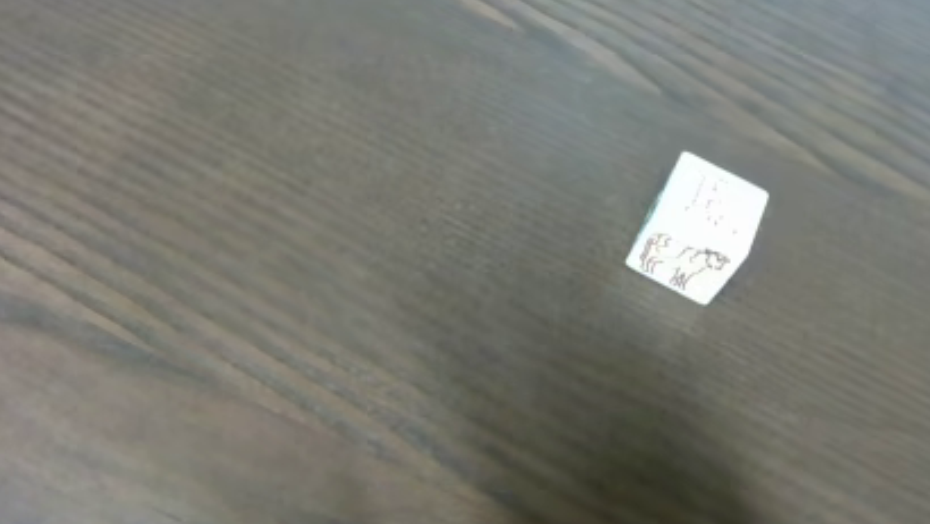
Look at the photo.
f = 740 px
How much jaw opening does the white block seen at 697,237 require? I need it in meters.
Just about 0.031 m.
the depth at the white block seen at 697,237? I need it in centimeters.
21.7 cm, roughly.
